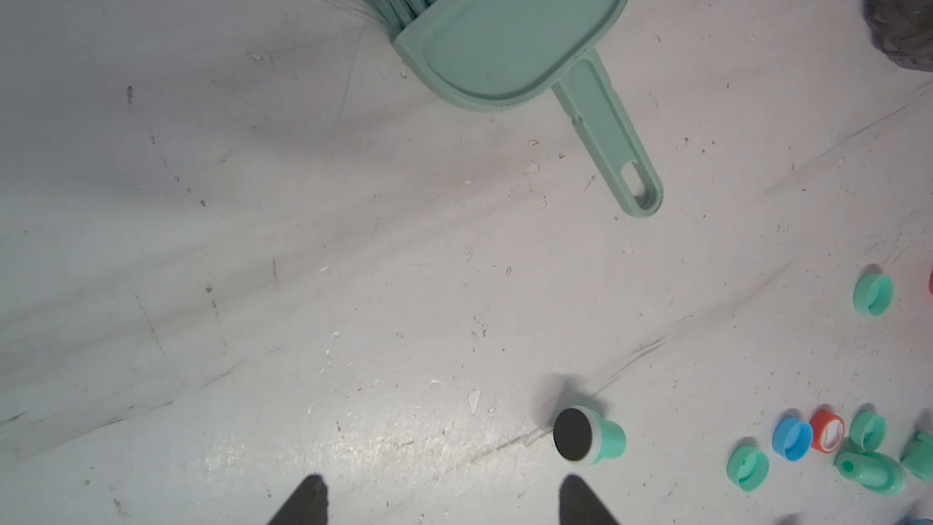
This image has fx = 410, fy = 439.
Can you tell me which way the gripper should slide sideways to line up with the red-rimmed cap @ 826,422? right
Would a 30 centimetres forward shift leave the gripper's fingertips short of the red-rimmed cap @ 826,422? no
